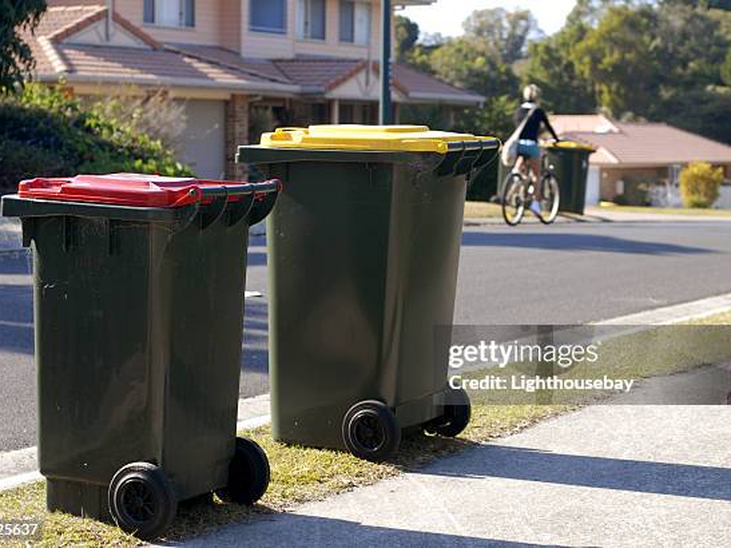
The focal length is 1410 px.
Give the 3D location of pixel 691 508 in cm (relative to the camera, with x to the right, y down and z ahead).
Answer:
(142, 102, 612)

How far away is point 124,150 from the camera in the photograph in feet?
78.6

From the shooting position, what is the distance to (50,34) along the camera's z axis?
103ft

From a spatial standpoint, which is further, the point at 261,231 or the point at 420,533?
the point at 261,231

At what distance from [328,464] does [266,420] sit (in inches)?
46.0

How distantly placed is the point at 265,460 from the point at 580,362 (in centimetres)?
393

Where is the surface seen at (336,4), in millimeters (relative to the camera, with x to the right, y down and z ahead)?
(-847, -7754, 40528)

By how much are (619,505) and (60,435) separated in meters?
2.41

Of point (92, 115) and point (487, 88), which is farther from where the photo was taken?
point (487, 88)

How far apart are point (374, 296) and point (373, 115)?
115ft

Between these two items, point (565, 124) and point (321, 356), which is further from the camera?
point (565, 124)

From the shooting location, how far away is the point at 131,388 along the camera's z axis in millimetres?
5402

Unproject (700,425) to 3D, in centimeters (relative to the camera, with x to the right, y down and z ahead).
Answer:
(185, 84, 777)

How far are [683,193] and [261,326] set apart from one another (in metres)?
46.1

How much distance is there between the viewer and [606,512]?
603 centimetres

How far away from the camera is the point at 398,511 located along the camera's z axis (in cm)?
593

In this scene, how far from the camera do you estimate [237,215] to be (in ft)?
18.8

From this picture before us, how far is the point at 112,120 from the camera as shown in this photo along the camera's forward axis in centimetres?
2500

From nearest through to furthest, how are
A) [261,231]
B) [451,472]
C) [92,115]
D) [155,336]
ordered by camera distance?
[155,336] < [451,472] < [261,231] < [92,115]

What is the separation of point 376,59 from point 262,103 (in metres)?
5.69

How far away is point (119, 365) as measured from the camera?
5410 millimetres

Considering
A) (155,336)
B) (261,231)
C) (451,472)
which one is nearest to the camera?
(155,336)

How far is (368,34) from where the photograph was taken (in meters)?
42.0
